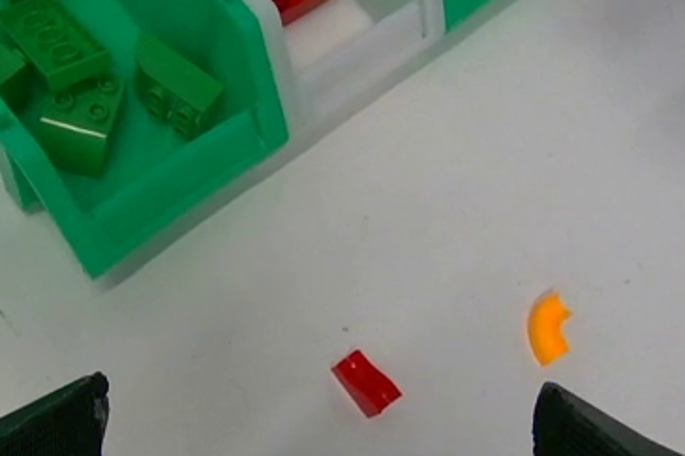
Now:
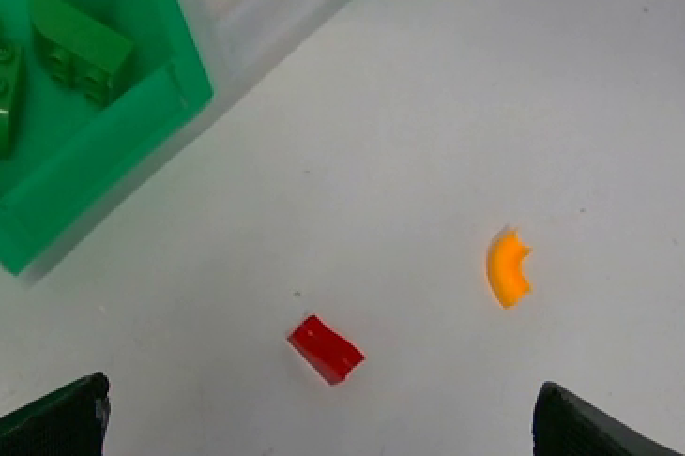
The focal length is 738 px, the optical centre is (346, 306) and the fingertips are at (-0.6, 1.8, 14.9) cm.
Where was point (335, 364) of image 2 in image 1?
[373, 397]
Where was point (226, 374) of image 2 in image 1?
[270, 395]
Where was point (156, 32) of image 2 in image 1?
[245, 79]
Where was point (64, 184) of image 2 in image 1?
[148, 203]
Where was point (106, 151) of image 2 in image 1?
[187, 178]
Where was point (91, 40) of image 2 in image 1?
[186, 81]
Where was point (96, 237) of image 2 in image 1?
[168, 255]
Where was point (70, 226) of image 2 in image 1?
[147, 241]
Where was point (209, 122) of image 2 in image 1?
[282, 163]
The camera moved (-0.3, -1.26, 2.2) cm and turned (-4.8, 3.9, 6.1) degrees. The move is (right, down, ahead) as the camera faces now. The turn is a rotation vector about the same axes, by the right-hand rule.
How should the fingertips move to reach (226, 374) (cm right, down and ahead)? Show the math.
In image 1: (270, 395)
Lens distortion: small
Corrected for the turn = (270, 395) rotated by (4.8, -3.9, -6.1) degrees = (226, 344)
Disparity in y = 344 - 374 = -30 px
Pixels from centre = 344 - 306 = 38 px
Depth = (focal length × move down - pixels from centre × move ahead) / disparity = (738 × (-1.26) - 38 × 2.2) / (-30) = (-929.88 - 83.6) / (-30) = -1013.48 / (-30) = 33.8 cm
Right of the camera = (x - centre x) × depth / focal length = (226 - 346) × 33.8 / 738 = -5.5 cm
Down from the camera = (y - centre y) × depth / focal length = (374 - 306) × 33.8 / 738 = 3.1 cm
Offset = (right, down, depth) - fingertips = (-5.5, 3.1, 33.8) - (-0.6, 1.8, 14.9) = (-4.9, 1.3, 18.9) cm
Between the fingers? no
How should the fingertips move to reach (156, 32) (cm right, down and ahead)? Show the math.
In image 1: (245, 79)
Lens distortion: small, but the parallax is too slight for a reliable depth
Depth ≈ 30.6 cm
Right of the camera = (x - centre x) × depth / focal length = (156 - 346) × 30.6 / 738 = -7.9 cm
Down from the camera = (y - centre y) × depth / focal length = (32 - 306) × 30.6 / 738 = -11.4 cm
Offset = (right, down, depth) - fingertips = (-7.9, -11.4, 30.6) - (-0.6, 1.8, 14.9) = (-7.3, -13.2, 15.7) cm
Between the fingers? no
